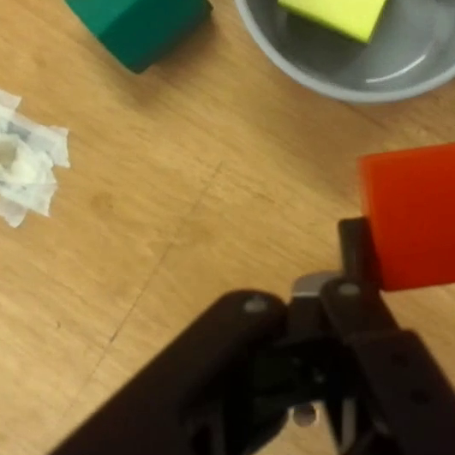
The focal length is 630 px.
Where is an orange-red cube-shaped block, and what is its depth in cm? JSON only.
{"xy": [440, 217], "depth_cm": 14.3}
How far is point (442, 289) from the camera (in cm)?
24.4
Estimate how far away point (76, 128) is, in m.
0.246
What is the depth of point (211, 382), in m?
0.098
